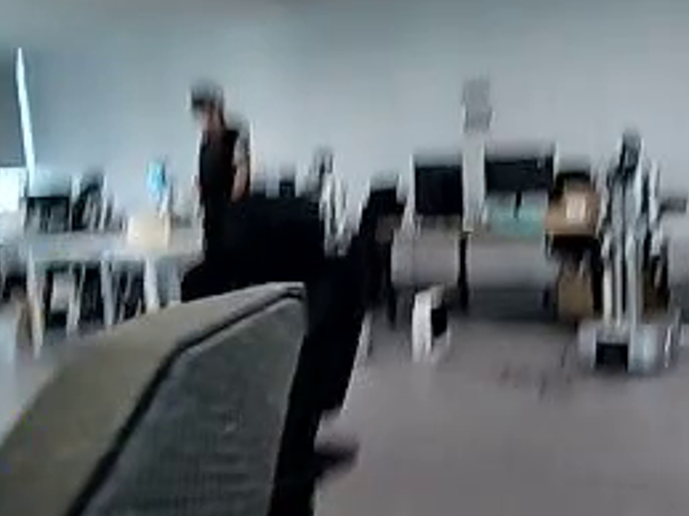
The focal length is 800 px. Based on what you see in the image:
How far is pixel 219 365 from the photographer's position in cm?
8.3

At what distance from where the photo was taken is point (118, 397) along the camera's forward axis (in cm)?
7.5

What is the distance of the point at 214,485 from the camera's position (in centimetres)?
8.1

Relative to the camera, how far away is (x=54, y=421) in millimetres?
74

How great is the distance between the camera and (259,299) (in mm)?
93
